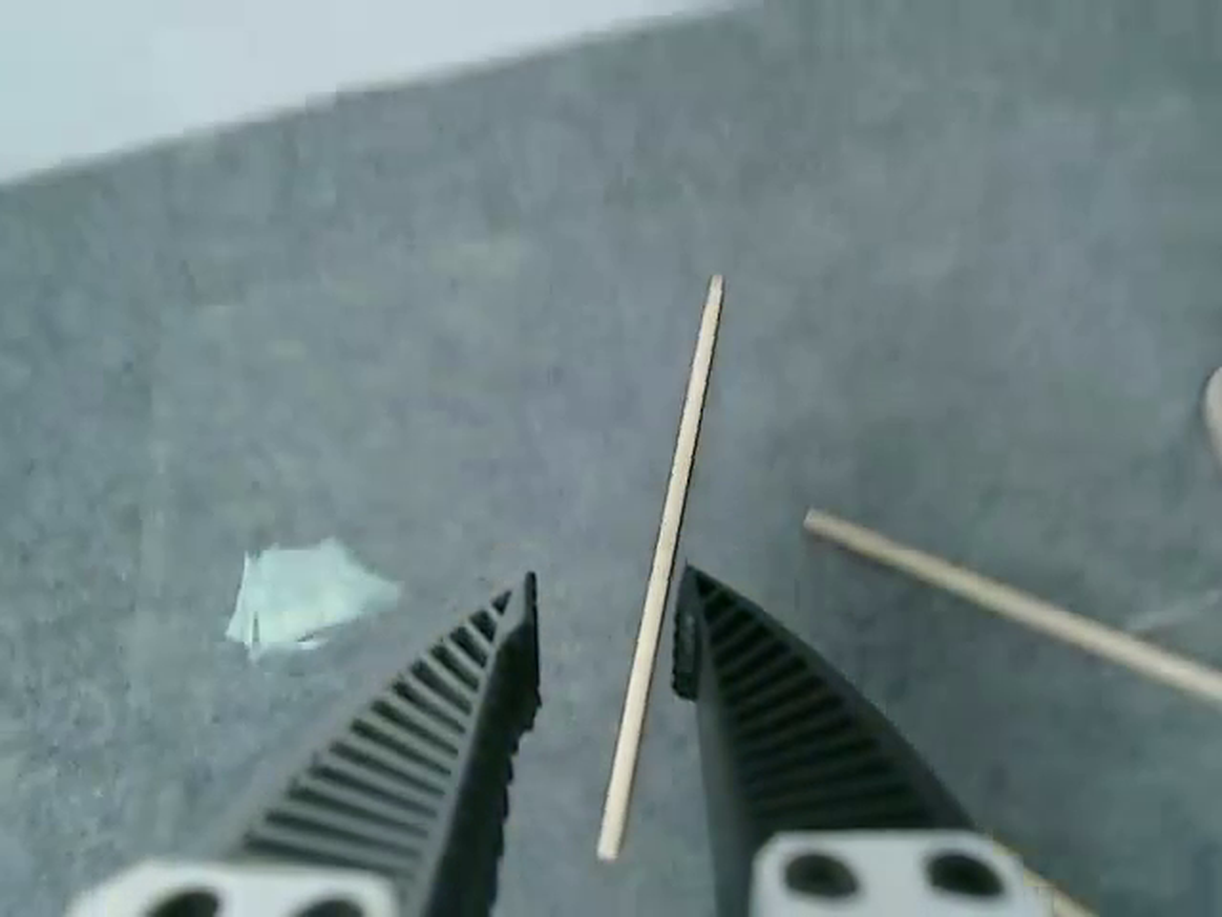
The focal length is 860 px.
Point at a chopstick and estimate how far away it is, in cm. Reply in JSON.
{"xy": [663, 554], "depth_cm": 27.1}
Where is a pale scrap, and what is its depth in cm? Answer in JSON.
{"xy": [308, 595], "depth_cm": 28.8}
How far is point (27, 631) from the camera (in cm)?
30.1
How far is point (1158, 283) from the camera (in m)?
0.286
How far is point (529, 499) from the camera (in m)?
0.289
